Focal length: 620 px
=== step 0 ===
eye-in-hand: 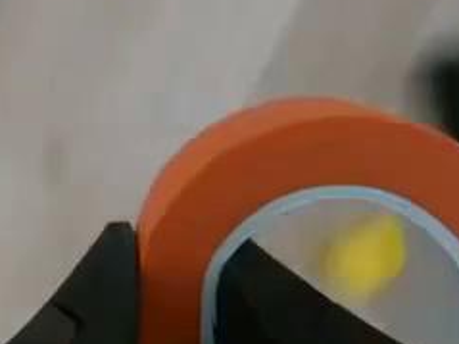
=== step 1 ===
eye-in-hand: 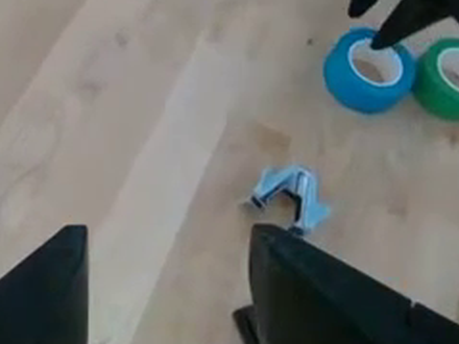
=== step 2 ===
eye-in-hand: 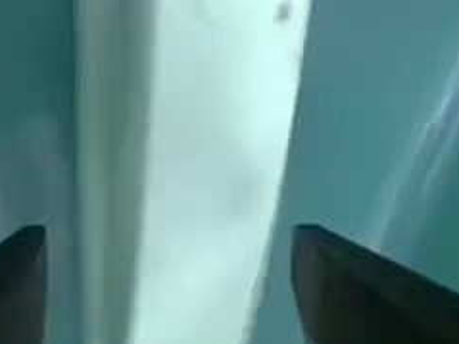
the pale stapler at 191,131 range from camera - 10.3 centimetres.
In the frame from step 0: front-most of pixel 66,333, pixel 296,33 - Pixel 66,333.
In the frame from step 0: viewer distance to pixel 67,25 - 23.4 centimetres.
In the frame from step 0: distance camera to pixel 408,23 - 27.5 centimetres.
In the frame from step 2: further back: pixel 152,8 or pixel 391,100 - Pixel 391,100.
